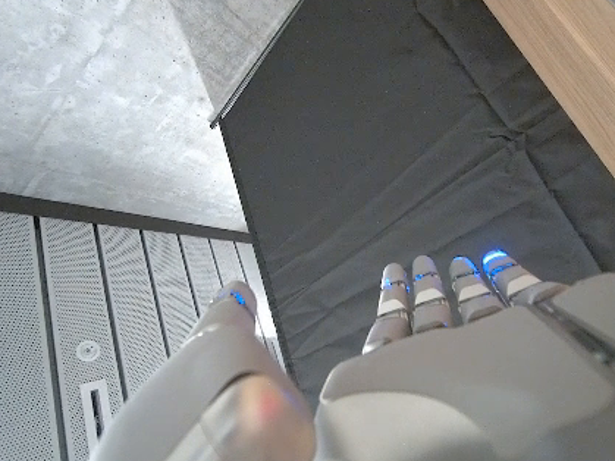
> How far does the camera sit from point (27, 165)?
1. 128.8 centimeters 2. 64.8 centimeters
1. 128.8 centimeters
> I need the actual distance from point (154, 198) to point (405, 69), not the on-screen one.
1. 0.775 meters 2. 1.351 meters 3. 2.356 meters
2. 1.351 meters
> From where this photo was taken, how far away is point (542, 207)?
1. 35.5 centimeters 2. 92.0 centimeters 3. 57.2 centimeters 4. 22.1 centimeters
3. 57.2 centimeters
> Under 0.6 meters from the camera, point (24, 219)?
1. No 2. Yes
1. No
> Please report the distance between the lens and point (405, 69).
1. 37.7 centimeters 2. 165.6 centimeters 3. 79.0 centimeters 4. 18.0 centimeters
3. 79.0 centimeters
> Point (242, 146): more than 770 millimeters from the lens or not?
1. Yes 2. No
1. Yes
